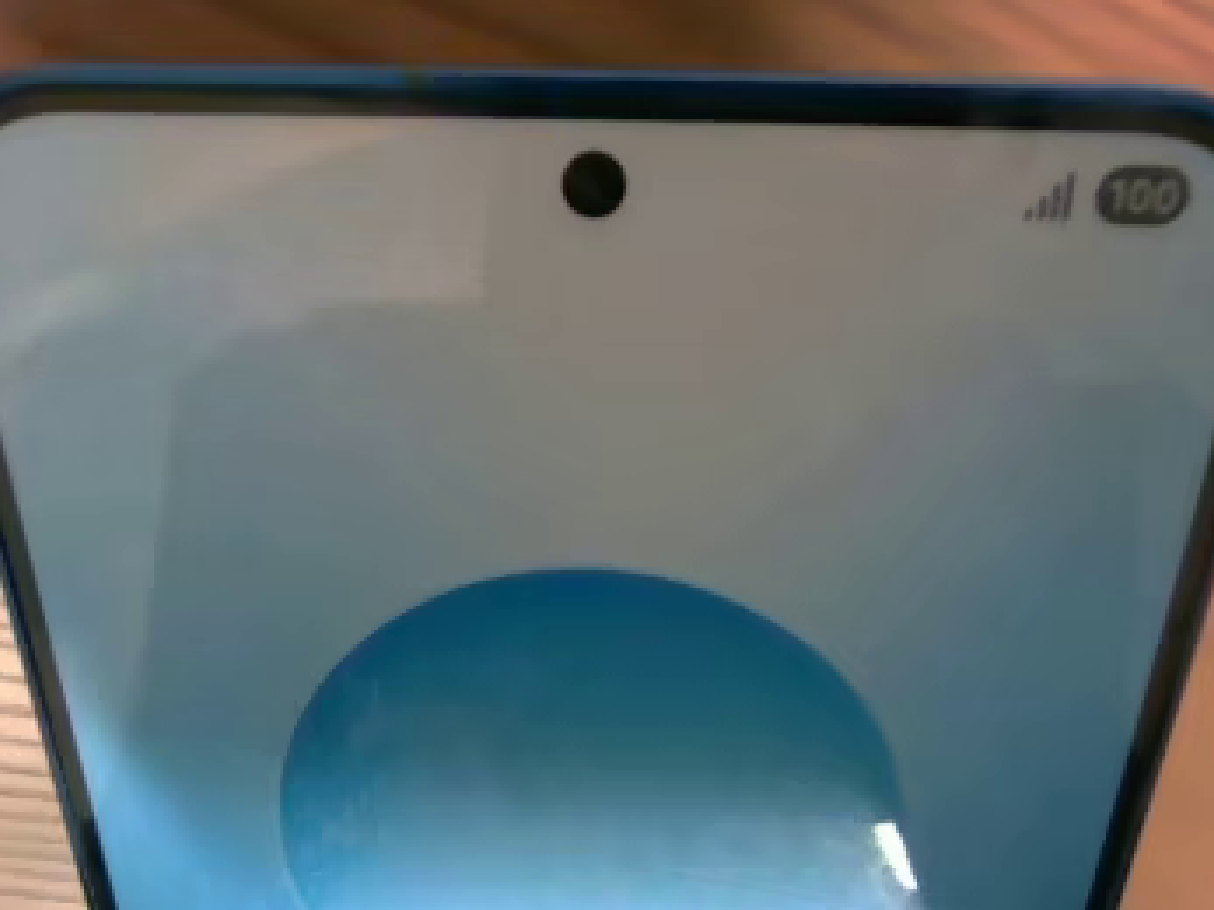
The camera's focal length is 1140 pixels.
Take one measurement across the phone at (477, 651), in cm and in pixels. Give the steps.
Actual size ≈ 7.4 cm
Edge pixels: (23, 646), (1185, 661)
Size in the image = √((1185 − 23)² + (661 − 646)²) = 1162 px
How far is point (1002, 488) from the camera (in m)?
0.066
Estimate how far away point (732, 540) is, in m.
0.068
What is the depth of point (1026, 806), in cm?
7.7
